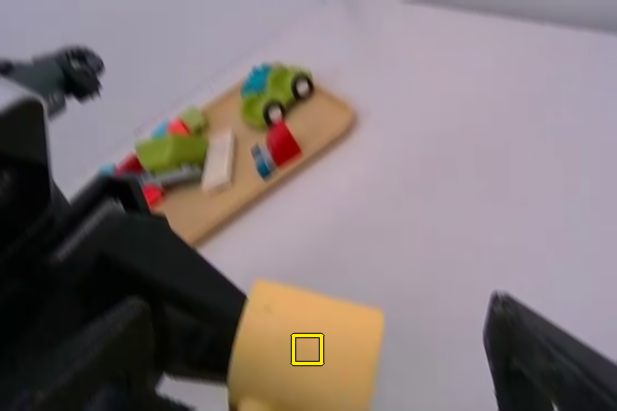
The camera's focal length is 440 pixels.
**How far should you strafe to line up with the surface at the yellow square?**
0.002 metres to the left.

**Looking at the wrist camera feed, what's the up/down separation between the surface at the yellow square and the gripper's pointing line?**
0.007 metres down.

